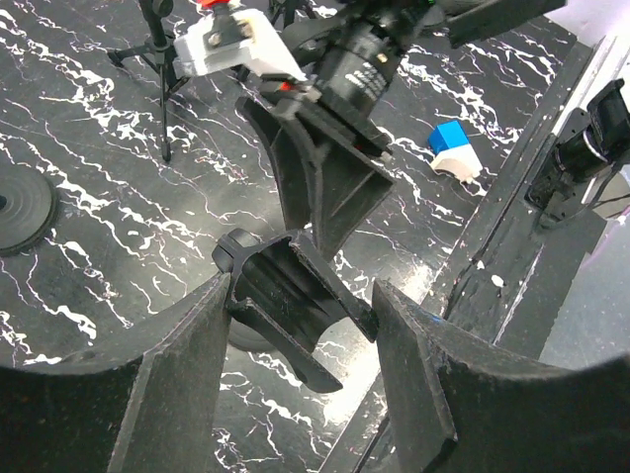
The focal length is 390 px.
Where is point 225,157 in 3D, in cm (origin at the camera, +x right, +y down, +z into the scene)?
(-11.6, -10.1, 49.8)

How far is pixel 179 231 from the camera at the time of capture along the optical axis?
45.9 centimetres

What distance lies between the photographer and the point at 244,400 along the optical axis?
1.346 feet

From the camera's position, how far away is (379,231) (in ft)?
1.63

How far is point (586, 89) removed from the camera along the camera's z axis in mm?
629

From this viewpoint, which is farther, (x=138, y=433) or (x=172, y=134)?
(x=172, y=134)

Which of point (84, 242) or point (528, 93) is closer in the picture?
point (84, 242)

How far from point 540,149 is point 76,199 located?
638mm

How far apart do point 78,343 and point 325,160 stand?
34.2 centimetres

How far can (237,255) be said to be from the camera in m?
0.15

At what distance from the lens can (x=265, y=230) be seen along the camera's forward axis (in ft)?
1.56

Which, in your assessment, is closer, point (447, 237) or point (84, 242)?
point (84, 242)

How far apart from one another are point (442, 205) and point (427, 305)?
0.451ft

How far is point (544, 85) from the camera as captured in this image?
62.0cm

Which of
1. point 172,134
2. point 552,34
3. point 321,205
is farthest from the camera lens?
point 552,34

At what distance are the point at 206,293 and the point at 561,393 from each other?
9.9 cm

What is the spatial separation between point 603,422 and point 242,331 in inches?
16.36

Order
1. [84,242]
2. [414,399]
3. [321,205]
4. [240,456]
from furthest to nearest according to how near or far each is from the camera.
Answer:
[84,242] → [240,456] → [321,205] → [414,399]

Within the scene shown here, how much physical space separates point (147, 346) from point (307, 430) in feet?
1.24

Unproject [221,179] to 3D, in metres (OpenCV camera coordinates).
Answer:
(-0.119, -0.072, 0.488)

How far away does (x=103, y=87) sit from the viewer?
1.662 feet

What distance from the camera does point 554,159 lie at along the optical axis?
0.56 metres

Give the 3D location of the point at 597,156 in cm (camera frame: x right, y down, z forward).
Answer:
(36.9, -10.4, 50.8)
